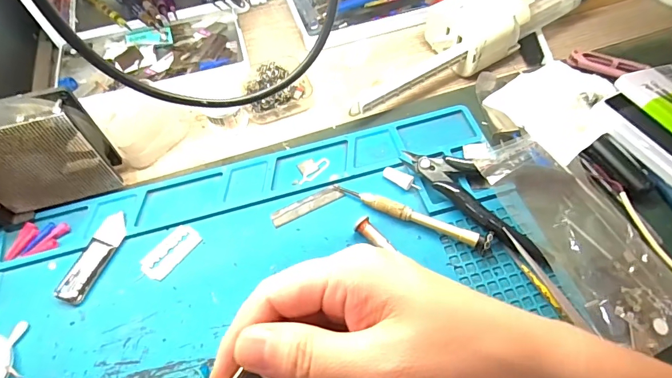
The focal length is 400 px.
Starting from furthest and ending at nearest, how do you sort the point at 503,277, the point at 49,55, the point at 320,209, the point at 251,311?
the point at 49,55
the point at 320,209
the point at 503,277
the point at 251,311

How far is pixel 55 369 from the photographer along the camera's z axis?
9.77 inches

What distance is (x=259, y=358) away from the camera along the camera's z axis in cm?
16.0

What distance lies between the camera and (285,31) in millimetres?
412

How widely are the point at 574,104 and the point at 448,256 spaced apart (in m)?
0.17

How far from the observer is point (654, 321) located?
0.786ft

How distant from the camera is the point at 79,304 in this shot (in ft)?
0.88

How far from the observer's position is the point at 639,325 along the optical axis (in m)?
0.24

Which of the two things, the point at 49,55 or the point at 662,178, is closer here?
the point at 662,178

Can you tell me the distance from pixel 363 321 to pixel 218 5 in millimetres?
375

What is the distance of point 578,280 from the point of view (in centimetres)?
25.7

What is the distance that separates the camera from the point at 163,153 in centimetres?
33.8

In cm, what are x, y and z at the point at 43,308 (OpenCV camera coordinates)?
(-19.5, 7.9, 26.6)

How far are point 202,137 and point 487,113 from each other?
0.807 ft

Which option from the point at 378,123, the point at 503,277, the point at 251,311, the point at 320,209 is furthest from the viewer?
the point at 378,123

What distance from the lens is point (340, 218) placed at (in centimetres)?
29.3

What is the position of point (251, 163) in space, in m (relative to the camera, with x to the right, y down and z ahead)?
(-0.068, -0.020, 0.320)

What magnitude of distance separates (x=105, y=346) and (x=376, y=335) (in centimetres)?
19.7

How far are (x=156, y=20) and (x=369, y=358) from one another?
37.9 centimetres

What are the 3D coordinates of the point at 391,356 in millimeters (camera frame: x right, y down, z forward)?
(20, 61, 145)

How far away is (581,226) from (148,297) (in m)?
0.30

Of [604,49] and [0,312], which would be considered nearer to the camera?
[0,312]

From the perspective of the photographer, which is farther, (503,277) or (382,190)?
(382,190)
